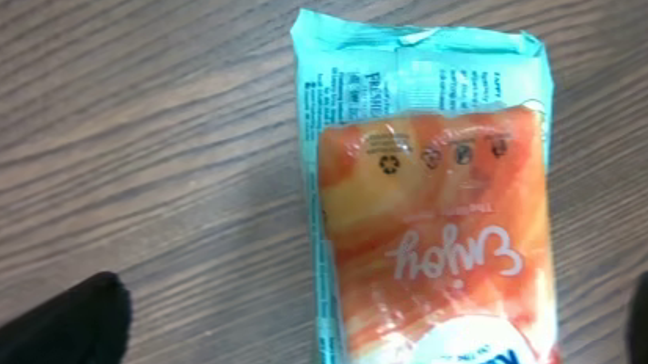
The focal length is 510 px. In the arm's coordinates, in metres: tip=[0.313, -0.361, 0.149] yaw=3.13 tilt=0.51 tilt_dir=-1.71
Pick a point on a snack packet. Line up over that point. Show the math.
Snack packet: at (380, 72)
Spot straight below the gripper: (359, 274)
Offset right in the picture ≈ 0.006 m
Offset up in the picture ≈ 0.050 m
Picture right, in the arm's axes = (cos(yaw), sin(yaw)) = (cos(3.13), sin(3.13)) = (-1.000, 0.012)
Picture up, in the arm's axes = (-sin(yaw), cos(yaw)) = (-0.012, -1.000)
Move = offset right * picture right + offset up * picture up = 0.006 * (-1.000, 0.012) + 0.050 * (-0.012, -1.000) = (-0.007, -0.050) m
Target = tip + move = (0.313, -0.361) + (-0.007, -0.050) = (0.306, -0.411) m
Length of the move = sqrt((-0.007)^2 + (-0.050)^2) = 0.050 m
Already lined up (within 0.02 m)? 0.050 >= 0.02, so no
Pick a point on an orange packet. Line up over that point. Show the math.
Orange packet: at (433, 178)
Spot straight below the gripper: (359, 274)
Offset right in the picture ≈ 0.017 m
Offset up in the picture ≈ 0.022 m
Picture right, in the arm's axes = (cos(yaw), sin(yaw)) = (cos(3.13), sin(3.13)) = (-1.000, 0.012)
Picture up, in the arm's axes = (-sin(yaw), cos(yaw)) = (-0.012, -1.000)
Move = offset right * picture right + offset up * picture up = 0.017 * (-1.000, 0.012) + 0.022 * (-0.012, -1.000) = (-0.017, -0.022) m
Target = tip + move = (0.313, -0.361) + (-0.017, -0.022) = (0.296, -0.383) m
Length of the move = sqrt((-0.017)^2 + (-0.022)^2) = 0.028 m
Already lined up (within 0.02 m)? 0.028 >= 0.02, so no
